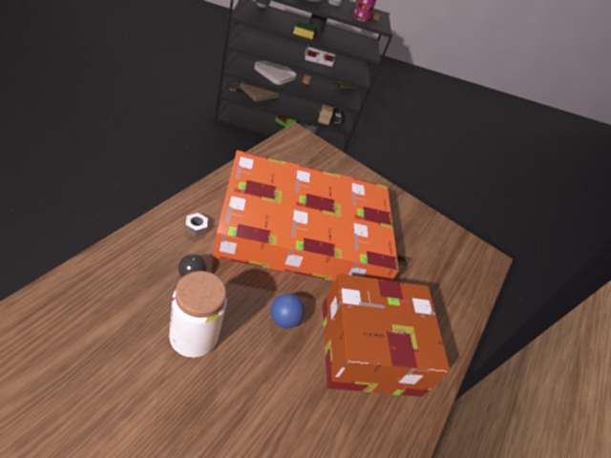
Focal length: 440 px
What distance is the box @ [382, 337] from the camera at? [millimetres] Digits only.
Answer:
562
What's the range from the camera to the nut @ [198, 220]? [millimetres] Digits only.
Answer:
710
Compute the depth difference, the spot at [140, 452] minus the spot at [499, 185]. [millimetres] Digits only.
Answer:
-2103
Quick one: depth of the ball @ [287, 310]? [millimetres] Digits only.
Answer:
596
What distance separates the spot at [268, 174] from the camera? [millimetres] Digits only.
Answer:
753
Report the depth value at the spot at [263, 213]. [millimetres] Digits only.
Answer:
687
